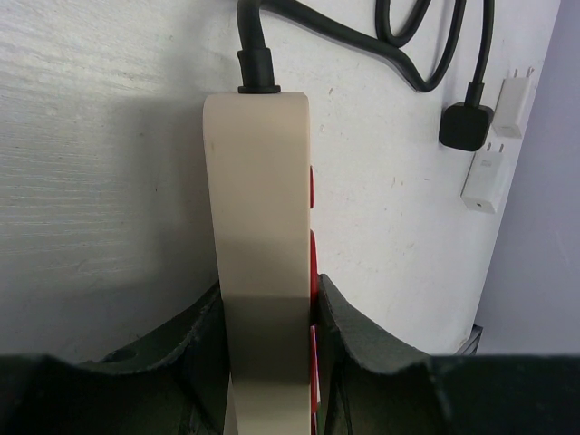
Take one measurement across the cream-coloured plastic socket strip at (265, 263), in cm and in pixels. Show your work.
True size ≈ 2.7 cm
Opposite edges: (217, 265), (309, 263)
Size in pixels = √((309 - 217)² + (265 - 263)²) = 92 px
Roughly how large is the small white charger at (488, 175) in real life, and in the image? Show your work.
True size ≈ 6.8 cm
Opposite edges: (477, 211), (497, 151)
Size in pixels = √((497 - 477)² + (211 - 151)²) = 63 px
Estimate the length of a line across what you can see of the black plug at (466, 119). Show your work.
True size ≈ 5.1 cm
Opposite edges: (457, 148), (479, 83)
Size in pixels = √((479 - 457)² + (148 - 83)²) = 69 px
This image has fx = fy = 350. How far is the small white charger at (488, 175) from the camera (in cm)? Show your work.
Depth = focal length · true size / size in pixels = 350 · 6.8 / 63 = 37.8 cm
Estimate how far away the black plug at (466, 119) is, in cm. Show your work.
Depth = focal length · true size / size in pixels = 350 · 5.1 / 69 = 25.9 cm
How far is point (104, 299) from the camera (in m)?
0.113
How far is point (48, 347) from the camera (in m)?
0.104
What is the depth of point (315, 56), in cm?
16.1
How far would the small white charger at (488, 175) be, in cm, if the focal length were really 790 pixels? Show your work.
Depth = focal length · true size / size in pixels = 790 · 6.8 / 63 = 85.3 cm
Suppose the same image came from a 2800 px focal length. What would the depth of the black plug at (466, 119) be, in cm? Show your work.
Depth = focal length · true size / size in pixels = 2800 · 5.1 / 69 = 207.0 cm
